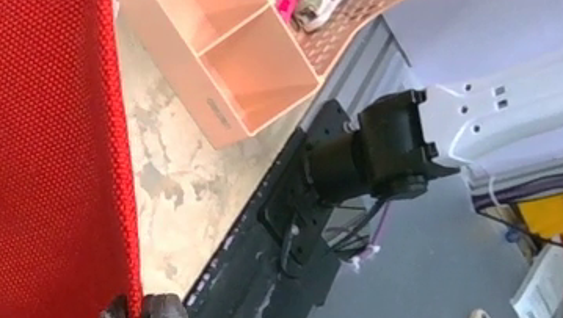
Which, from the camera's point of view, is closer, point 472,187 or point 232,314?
point 232,314

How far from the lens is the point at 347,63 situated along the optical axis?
0.810 m

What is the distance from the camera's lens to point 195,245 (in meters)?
0.552

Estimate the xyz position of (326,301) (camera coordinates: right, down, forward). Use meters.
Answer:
(0.042, 0.138, 0.656)

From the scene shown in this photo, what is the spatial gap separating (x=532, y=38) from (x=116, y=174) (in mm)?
788

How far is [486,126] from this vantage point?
54.9cm

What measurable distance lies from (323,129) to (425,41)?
24.7cm

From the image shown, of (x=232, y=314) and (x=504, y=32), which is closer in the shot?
(x=232, y=314)

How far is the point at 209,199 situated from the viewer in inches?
22.83

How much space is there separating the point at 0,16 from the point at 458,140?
18.45 inches

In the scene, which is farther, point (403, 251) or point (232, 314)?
point (403, 251)

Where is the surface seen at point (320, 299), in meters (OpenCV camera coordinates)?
(0.035, 0.135, 0.650)

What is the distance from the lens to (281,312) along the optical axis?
60.2cm

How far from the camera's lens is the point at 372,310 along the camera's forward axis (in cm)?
71.1

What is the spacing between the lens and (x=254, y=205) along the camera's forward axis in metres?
0.619

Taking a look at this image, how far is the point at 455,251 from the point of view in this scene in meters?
0.889

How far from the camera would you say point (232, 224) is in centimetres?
59.5

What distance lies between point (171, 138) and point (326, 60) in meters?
0.166

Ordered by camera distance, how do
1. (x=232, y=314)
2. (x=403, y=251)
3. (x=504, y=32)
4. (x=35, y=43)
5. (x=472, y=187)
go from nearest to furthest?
(x=35, y=43) → (x=232, y=314) → (x=403, y=251) → (x=504, y=32) → (x=472, y=187)

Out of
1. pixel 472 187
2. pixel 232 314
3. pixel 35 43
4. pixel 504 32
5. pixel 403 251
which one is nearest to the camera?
pixel 35 43

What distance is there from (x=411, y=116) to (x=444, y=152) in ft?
0.140

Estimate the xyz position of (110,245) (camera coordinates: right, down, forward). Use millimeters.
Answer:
(-36, 18, 136)

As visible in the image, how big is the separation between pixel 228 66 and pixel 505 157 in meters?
0.490
